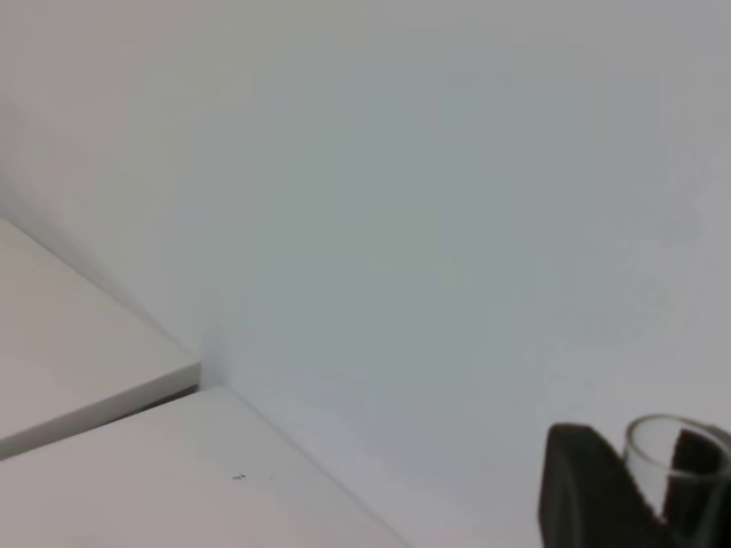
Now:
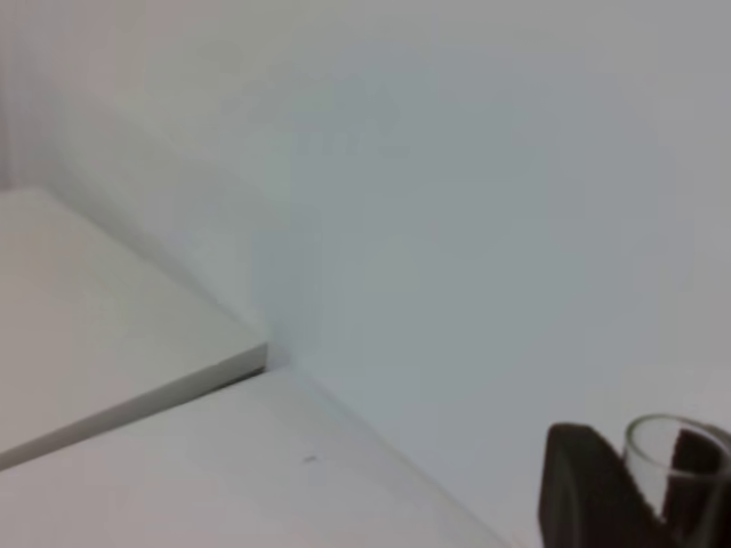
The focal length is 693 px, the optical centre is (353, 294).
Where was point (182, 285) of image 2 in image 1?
[115, 301]
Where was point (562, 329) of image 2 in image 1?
[477, 361]
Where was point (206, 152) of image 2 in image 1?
[143, 172]
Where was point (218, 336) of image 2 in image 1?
[151, 354]
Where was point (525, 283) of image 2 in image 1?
[445, 317]
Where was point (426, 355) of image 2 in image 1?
[353, 380]
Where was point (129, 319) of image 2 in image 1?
[60, 335]
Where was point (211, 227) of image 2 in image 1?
[147, 246]
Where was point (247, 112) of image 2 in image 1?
[185, 137]
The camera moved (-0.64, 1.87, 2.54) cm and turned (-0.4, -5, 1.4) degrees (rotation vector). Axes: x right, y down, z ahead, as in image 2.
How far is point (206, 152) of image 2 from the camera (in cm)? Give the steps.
In image 1: (143, 172)
Lens distortion: small
Corrected for the turn = (143, 172) rotated by (0.4, 5, -1.4) degrees = (204, 174)
Parallax in y = 174 - 152 = 22 px
Pixels from centre = 174 - 294 = -120 px
Depth = (focal length * move down - pixels from centre * move ahead) / parallax = (693 * 1.87 - (-120) * 2.54) / 22 = (1295.91 - (-304.8)) / 22 = 1600.71 / 22 = 72.8 cm
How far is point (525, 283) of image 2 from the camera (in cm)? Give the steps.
In image 1: (445, 317)
Lens distortion: small
Corrected for the turn = (445, 317) rotated by (0.4, 5, -1.4) degrees = (508, 309)
Parallax in y = 309 - 283 = 26 px
Pixels from centre = 309 - 294 = 15 px
Depth = (focal length * move down - pixels from centre * move ahead) / parallax = (693 * 1.87 - 15 * 2.54) / 26 = (1295.91 - 38.1) / 26 = 1257.81 / 26 = 48.4 cm
